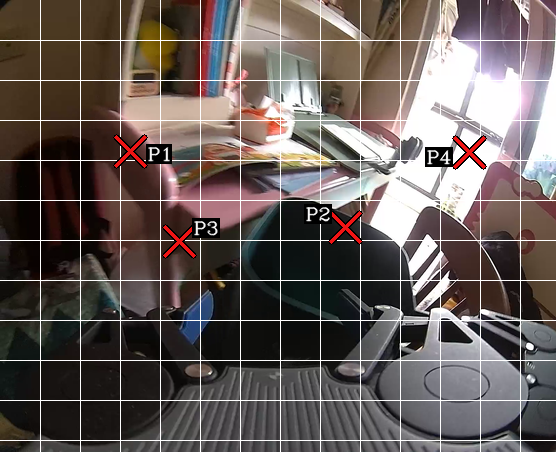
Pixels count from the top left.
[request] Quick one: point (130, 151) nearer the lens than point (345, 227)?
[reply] yes
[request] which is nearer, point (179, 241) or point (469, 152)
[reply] point (179, 241)
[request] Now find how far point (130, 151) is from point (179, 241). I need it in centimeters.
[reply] 15.8 cm
